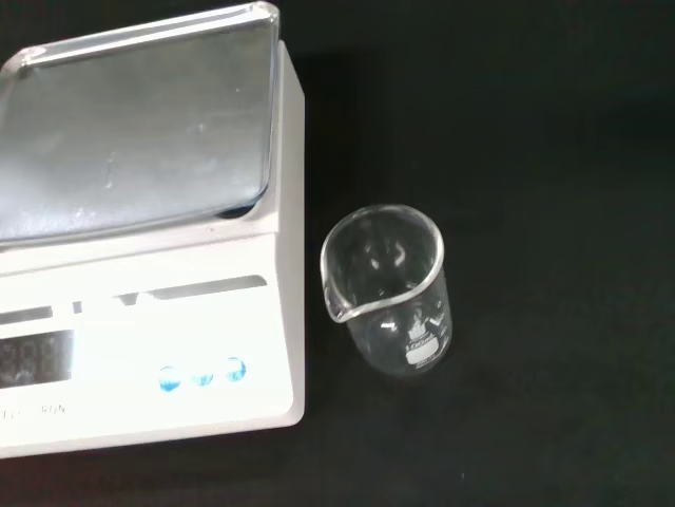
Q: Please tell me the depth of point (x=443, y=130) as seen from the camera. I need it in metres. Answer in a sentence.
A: Point (x=443, y=130) appears at a camera distance of 0.40m.
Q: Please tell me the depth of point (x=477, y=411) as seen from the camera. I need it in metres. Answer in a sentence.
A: Point (x=477, y=411) appears at a camera distance of 0.30m.
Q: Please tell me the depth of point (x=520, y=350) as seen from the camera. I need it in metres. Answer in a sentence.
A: Point (x=520, y=350) appears at a camera distance of 0.31m.
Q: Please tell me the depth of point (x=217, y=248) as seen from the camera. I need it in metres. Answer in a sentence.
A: Point (x=217, y=248) appears at a camera distance of 0.31m.
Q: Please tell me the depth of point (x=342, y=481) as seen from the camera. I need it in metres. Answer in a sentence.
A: Point (x=342, y=481) appears at a camera distance of 0.30m.
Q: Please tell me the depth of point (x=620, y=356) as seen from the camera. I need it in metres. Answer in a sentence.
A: Point (x=620, y=356) appears at a camera distance of 0.30m.
